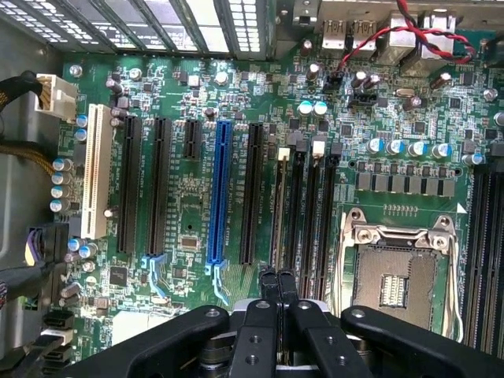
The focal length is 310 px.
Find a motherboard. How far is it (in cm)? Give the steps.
Position in the image: (213, 172)
Edges: (52, 208), (473, 188)
Apparent size = √((473 - 52)² + (208 - 188)²) = 421 px
Real size ≈ 27.2 cm
Depth = focal length · real size / apparent size = 310 · 27.2 / 421 = 20.0 cm
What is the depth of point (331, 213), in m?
0.199
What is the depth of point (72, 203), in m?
0.210
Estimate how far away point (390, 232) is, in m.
0.195
